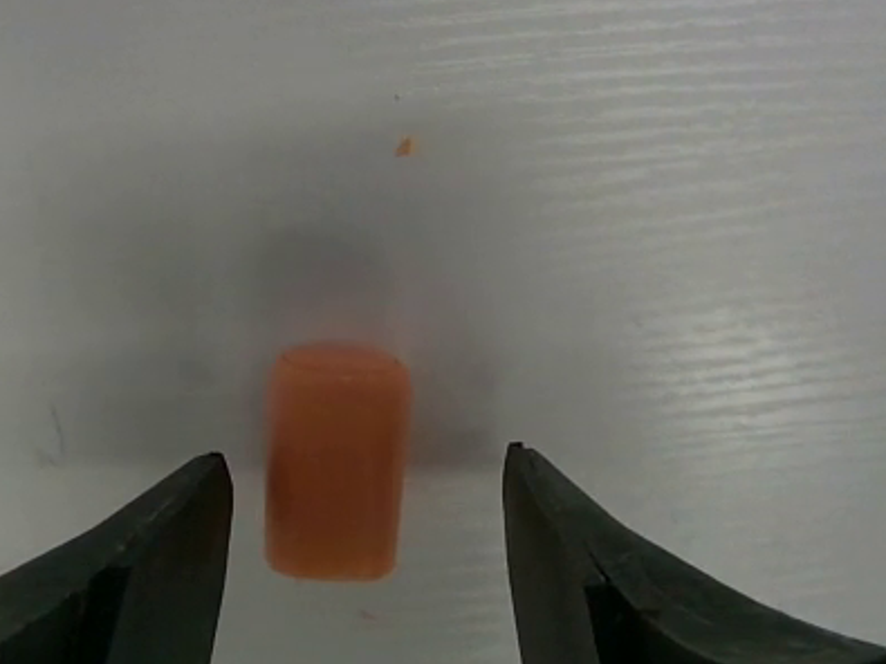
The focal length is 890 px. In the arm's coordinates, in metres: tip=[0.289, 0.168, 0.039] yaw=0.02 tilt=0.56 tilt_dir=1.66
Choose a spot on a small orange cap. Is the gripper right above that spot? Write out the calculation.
Small orange cap: at (335, 458)
Spot straight below the gripper: (366, 471)
Error right in the image ≈ -0.005 m
Error up in the image ≈ 0.003 m
Image right, in the arm's axes = (cos(yaw), sin(yaw)) = (cos(0.02), sin(0.02)) = (1.000, 0.020)
Image up, in the arm's axes = (-sin(yaw), cos(yaw)) = (-0.020, 1.000)
Move = error right × image right + error up × image up = -0.005 × (1.000, 0.020) + 0.003 × (-0.020, 1.000) = (-0.005, 0.003) m
Goal = tip + move = (0.289, 0.168) + (-0.005, 0.003) = (0.284, 0.171) m
Distance to move = √((-0.005)² + 0.003²) = 0.006 m
Lined up (within 0.02 m)? 0.006 < 0.02, so yes
